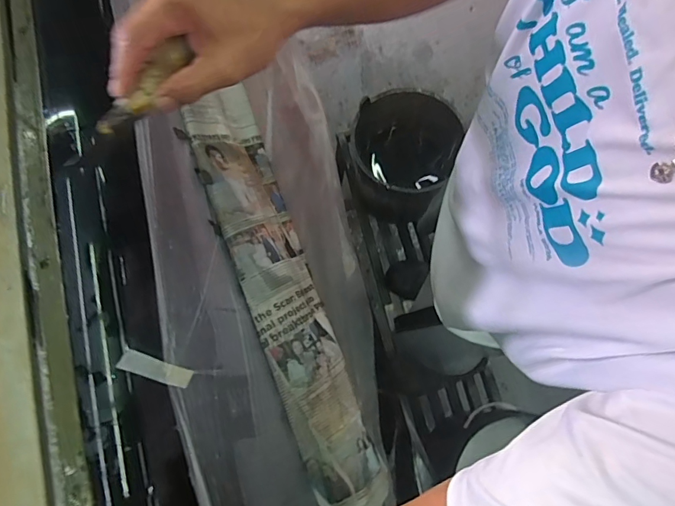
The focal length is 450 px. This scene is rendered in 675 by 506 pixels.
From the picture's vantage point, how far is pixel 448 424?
45.42 inches

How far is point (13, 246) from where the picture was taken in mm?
419

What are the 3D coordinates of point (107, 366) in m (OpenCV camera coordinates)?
(-0.199, 0.099, 0.391)

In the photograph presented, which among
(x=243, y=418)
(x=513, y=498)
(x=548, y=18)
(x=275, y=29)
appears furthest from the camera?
(x=243, y=418)

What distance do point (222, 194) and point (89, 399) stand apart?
0.910 feet

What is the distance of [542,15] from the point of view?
278 millimetres

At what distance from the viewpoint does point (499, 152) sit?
375mm

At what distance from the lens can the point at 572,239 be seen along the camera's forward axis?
27.4 cm

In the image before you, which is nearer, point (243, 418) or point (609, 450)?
point (609, 450)

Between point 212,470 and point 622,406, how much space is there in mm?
349

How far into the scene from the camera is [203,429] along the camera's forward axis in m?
0.424

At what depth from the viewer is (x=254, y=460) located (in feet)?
1.531

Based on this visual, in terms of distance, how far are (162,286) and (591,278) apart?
14.81 inches

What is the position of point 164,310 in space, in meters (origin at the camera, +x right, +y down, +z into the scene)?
(-0.171, 0.057, 0.444)

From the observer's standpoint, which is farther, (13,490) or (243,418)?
(243,418)

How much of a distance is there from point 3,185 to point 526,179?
0.473 meters

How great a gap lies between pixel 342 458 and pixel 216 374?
178 millimetres

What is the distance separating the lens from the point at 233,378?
478 millimetres

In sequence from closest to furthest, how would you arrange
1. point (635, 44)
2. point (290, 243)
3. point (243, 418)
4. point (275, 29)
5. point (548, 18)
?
point (635, 44) < point (548, 18) < point (275, 29) < point (243, 418) < point (290, 243)

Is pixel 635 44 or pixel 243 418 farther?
pixel 243 418

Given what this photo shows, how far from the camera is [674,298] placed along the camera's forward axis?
20.5cm

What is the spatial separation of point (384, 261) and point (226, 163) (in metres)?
0.803

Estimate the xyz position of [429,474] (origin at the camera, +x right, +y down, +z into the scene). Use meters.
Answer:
(0.186, 0.451, 0.903)
